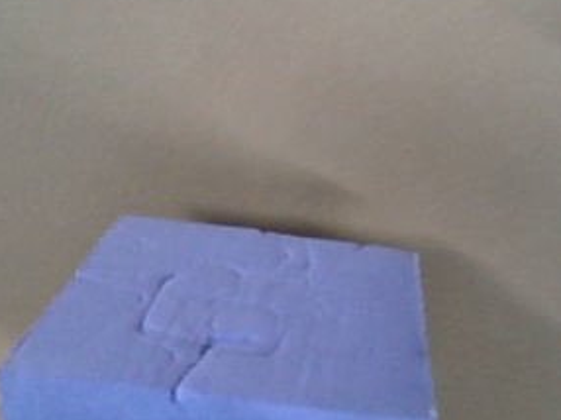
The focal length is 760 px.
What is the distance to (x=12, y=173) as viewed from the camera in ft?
0.636

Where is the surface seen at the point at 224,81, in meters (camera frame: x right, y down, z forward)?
(-0.013, -0.030, 0.178)

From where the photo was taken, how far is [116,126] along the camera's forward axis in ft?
0.609

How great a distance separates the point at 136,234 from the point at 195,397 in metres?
0.055

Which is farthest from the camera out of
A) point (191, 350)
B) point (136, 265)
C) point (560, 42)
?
point (560, 42)

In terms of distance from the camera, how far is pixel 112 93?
0.183 m

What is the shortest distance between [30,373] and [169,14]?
3.84 inches

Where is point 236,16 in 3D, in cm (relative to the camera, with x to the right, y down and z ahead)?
(-1.0, -4.4, 17.3)

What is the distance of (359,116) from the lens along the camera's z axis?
17.5 centimetres

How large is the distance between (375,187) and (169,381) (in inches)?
3.46

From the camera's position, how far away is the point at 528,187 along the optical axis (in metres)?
0.174

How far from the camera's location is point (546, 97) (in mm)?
167

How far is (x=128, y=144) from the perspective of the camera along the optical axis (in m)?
0.186

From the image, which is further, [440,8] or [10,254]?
[10,254]

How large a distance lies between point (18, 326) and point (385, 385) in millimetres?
132

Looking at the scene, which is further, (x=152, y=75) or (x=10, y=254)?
(x=10, y=254)

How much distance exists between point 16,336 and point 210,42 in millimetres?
98

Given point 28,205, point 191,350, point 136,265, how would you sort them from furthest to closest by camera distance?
point 28,205 > point 136,265 > point 191,350

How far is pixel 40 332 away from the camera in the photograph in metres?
0.115

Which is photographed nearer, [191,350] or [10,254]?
[191,350]

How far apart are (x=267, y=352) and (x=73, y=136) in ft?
0.319

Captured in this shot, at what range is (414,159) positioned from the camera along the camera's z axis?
17.6 cm

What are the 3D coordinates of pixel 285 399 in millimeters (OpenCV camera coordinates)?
(1, 26, 104)
